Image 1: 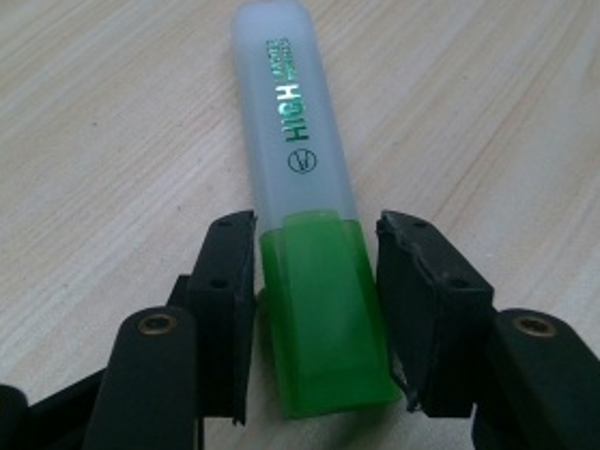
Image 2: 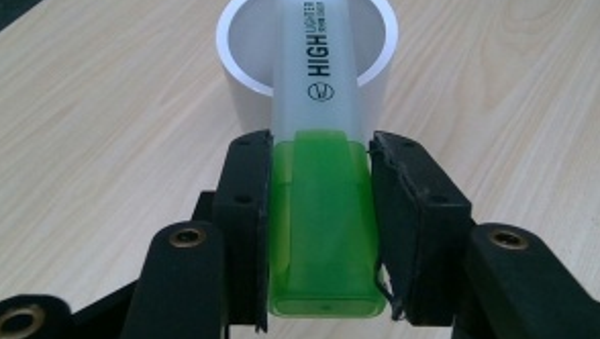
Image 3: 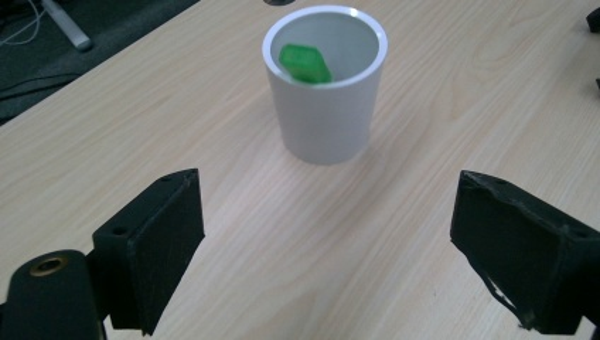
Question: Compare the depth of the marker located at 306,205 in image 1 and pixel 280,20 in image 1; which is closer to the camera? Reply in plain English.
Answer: The marker located at 306,205 in image 1 sits closer.

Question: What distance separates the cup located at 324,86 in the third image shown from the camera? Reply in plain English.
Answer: Looks like 8 inches.

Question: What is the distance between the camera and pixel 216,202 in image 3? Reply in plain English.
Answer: Estimated at 10 inches.

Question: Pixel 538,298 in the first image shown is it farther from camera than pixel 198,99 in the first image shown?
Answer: No.

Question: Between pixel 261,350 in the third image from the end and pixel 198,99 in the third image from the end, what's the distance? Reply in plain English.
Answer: Looks like 3 inches.

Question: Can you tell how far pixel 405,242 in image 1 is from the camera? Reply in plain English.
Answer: Roughly 3 inches from the viewpoint.

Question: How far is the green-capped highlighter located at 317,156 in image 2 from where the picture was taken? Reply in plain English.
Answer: 4 inches, roughly.

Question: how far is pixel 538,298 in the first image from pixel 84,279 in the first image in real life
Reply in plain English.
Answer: I'd say 4 inches.

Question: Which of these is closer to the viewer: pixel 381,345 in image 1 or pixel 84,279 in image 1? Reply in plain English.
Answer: Going with pixel 381,345 in image 1.

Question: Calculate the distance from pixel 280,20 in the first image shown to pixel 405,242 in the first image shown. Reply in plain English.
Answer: approx 3 inches

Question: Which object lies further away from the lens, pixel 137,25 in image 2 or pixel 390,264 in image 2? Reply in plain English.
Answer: I think pixel 137,25 in image 2.

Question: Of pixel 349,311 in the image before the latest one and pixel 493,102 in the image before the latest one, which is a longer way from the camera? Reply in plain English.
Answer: pixel 493,102 in the image before the latest one

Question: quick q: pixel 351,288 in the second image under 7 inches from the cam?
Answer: Yes.

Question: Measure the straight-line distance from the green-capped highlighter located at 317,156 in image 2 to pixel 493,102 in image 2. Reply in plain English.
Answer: I get 9 inches.

